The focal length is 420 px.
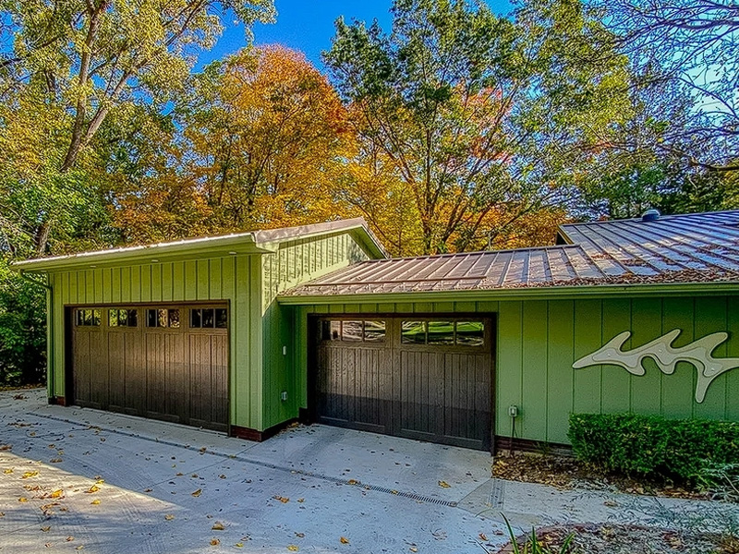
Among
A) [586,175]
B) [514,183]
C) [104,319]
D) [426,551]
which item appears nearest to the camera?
[426,551]

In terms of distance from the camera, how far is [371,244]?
359 inches

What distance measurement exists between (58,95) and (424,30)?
38.1ft

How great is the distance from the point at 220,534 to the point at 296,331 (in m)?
3.65

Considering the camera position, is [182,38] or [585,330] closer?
[585,330]

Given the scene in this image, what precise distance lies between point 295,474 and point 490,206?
436 inches

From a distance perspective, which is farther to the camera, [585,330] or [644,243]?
[644,243]

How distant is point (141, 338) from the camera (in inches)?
292

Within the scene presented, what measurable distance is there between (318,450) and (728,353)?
489 cm

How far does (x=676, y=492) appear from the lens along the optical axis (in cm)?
408

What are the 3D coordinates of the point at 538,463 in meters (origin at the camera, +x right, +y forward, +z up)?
(2.00, 4.96, -2.22)

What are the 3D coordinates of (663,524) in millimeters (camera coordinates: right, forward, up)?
(2291, 3250, -1931)

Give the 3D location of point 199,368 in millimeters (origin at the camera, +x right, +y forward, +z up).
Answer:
(-2724, 6707, -1477)

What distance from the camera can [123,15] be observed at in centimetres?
1158

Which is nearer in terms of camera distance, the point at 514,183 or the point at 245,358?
the point at 245,358

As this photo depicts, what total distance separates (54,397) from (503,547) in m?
9.08

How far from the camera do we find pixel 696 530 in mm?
2869

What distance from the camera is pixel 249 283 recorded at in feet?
20.2

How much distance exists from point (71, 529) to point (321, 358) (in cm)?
382

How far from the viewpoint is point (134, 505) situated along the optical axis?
4004 millimetres

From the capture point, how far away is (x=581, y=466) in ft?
15.7

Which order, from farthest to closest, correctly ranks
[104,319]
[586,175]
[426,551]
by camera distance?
1. [586,175]
2. [104,319]
3. [426,551]

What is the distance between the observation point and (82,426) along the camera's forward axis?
22.3ft
